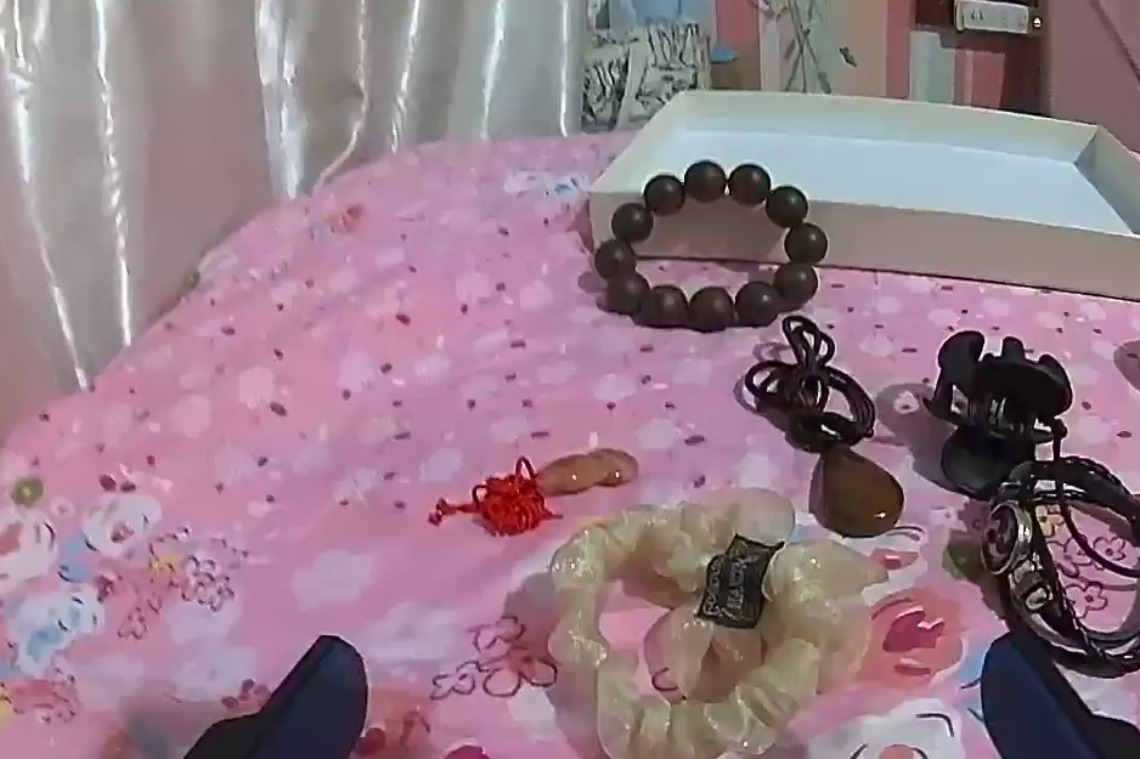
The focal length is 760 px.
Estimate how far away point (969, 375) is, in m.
0.22
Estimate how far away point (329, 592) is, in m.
0.20
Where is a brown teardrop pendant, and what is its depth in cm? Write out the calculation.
Pixel: (855, 499)
Endpoints: (814, 477), (899, 519)
Apparent size = sqrt((899 - 814)^2 + (519 - 477)^2) = 95 px
True size ≈ 2.9 cm
Depth = focal length * true size / apparent size = 760 * 2.9 / 95 = 23.2 cm
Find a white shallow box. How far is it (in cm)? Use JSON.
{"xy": [915, 187], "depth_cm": 44.6}
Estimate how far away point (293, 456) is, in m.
0.25
